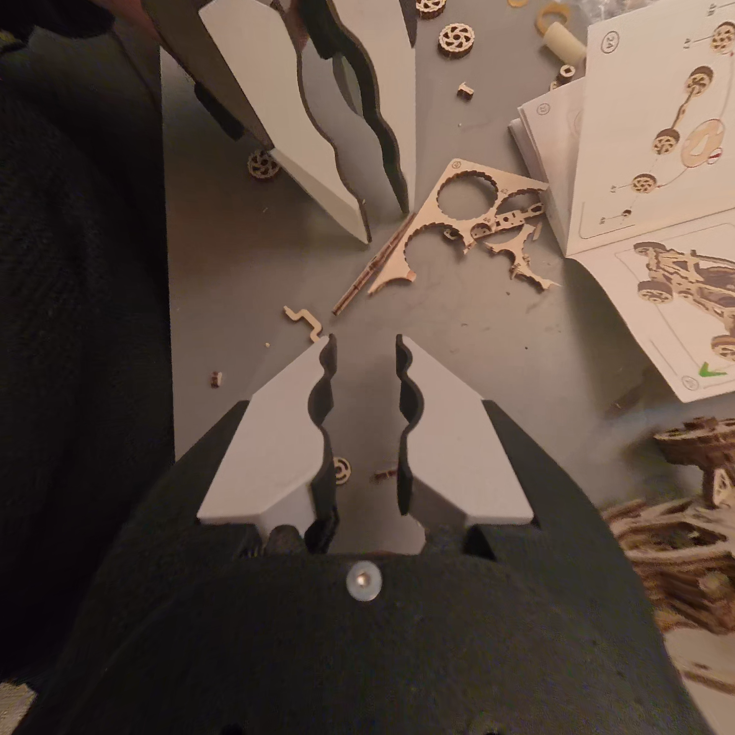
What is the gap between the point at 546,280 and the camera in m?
0.162

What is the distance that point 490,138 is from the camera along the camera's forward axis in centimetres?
18.2

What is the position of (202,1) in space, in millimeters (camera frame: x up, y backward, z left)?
(117, -99, 53)

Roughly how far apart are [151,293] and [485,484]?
0.663 ft

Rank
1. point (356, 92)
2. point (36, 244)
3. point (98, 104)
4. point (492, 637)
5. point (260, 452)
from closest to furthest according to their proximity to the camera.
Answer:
point (492, 637) → point (260, 452) → point (36, 244) → point (356, 92) → point (98, 104)

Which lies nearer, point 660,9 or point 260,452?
point 260,452

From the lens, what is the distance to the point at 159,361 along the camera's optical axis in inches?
6.91

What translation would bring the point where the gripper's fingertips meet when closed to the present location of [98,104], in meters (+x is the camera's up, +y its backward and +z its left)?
(0.161, -0.054, 0.181)

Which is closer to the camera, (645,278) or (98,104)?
(645,278)

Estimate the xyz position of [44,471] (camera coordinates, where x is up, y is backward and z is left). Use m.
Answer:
(-0.041, -0.122, 0.128)

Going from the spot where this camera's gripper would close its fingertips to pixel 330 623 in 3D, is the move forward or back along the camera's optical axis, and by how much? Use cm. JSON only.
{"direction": "back", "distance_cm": 10.8}

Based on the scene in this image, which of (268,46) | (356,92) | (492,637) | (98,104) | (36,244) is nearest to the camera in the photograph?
(492,637)

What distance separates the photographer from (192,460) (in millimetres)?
74

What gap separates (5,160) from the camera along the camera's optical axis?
5.11 inches

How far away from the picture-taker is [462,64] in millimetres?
191

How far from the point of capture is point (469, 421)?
0.086 metres

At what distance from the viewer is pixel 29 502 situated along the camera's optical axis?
11.9cm

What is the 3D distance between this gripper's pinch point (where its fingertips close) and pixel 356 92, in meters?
0.123

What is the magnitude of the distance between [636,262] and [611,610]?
16.1 cm

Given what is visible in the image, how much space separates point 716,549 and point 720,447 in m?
0.043

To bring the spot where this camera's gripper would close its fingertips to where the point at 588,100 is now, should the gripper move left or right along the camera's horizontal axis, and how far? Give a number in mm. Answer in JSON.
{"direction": "right", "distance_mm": 95}

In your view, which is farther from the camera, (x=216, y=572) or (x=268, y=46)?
(x=268, y=46)

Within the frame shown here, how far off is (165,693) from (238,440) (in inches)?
1.85

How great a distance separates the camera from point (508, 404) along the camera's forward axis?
0.157 m

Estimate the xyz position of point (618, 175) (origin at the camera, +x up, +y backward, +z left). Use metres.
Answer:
(0.092, -0.147, -0.120)

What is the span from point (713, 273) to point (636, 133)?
2.87 inches

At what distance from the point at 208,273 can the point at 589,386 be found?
0.218 meters
